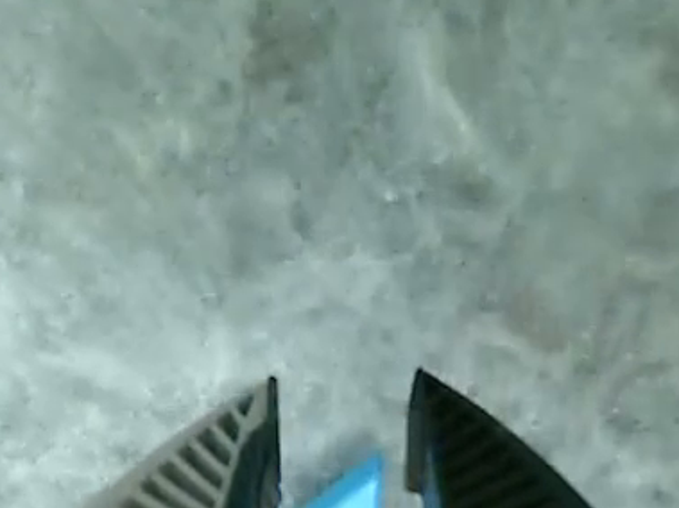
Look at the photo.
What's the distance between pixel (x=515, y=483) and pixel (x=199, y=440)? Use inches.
It's about 1.6 inches.
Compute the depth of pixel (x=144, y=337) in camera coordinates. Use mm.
Approximately 136 millimeters.
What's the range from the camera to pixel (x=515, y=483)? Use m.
Estimated at 0.100 meters.
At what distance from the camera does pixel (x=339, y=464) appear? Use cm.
14.5 centimeters, roughly.
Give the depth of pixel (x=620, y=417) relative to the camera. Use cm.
Maybe 13.9 centimeters.
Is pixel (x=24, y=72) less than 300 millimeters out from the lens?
yes
